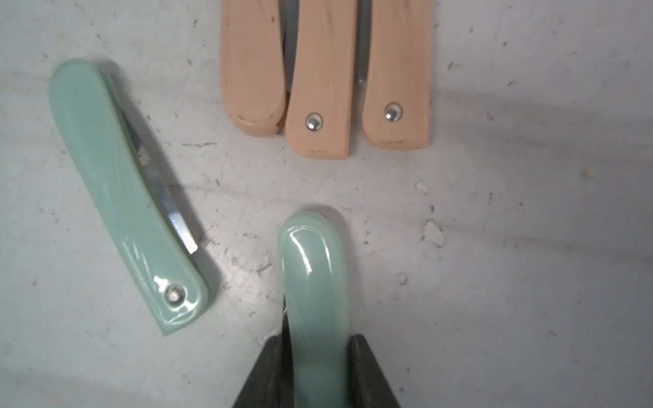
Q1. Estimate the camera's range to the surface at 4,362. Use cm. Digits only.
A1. 10.3

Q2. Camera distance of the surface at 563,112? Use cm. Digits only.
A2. 9.4

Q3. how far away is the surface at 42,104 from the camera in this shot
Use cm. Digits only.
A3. 10.0

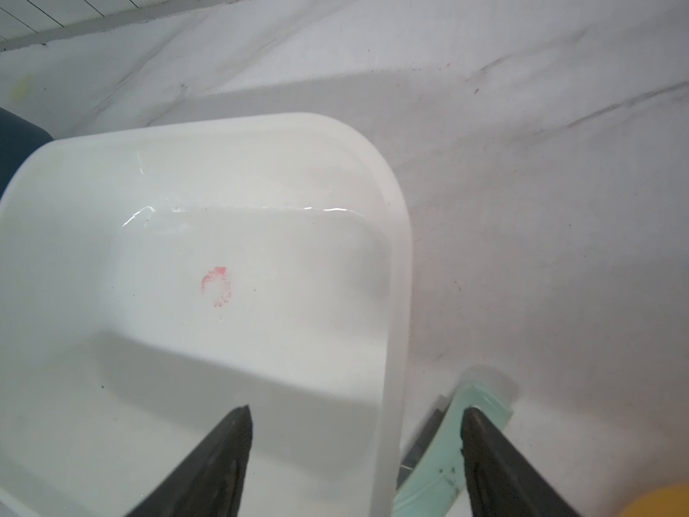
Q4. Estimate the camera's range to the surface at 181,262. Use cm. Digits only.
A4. 20.1

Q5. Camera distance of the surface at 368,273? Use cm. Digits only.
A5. 14.8

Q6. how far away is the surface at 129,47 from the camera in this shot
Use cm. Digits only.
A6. 26.9

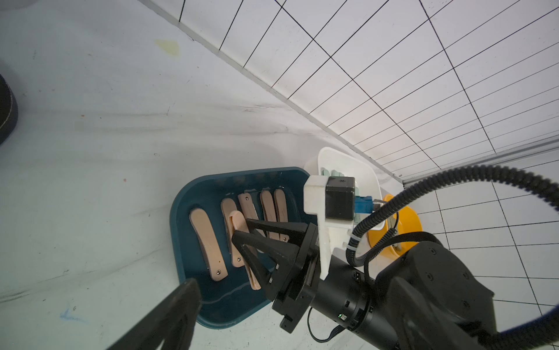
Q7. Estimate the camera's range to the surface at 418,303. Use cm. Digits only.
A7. 7.5

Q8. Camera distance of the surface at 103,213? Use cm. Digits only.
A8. 22.3

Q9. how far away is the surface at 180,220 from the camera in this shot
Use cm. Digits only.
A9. 26.5

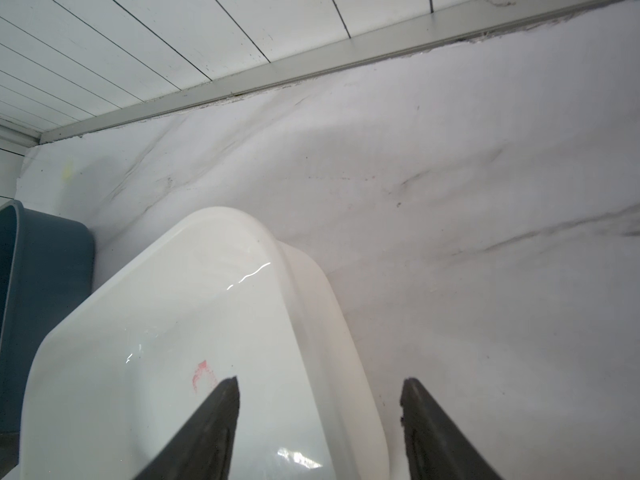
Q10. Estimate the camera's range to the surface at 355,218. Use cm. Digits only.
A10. 15.8

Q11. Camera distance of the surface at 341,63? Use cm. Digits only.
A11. 20.3

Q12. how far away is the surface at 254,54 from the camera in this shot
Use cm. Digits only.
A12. 23.2

